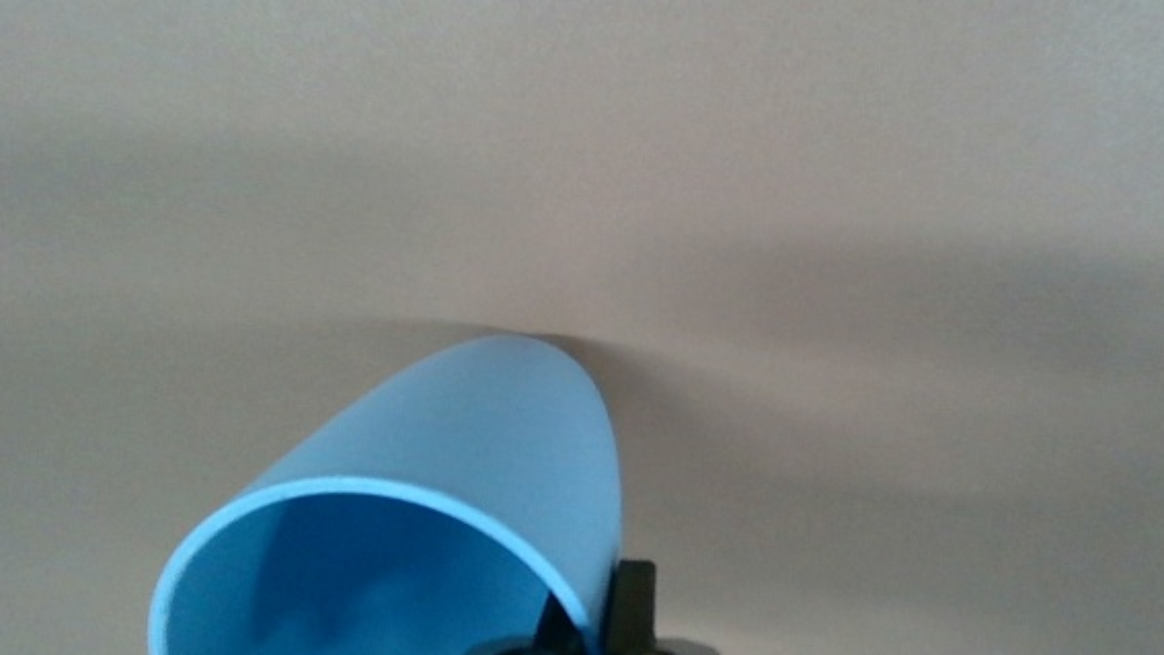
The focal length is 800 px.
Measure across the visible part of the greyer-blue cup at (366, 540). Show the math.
Physical size: about 7.1 cm
Opposite edges: (201, 526), (614, 561)
Size in the image = sqrt((614 - 201)^2 + (561 - 526)^2) = 414 px
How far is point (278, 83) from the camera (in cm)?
21.8
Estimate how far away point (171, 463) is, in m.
0.255
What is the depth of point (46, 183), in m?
0.229
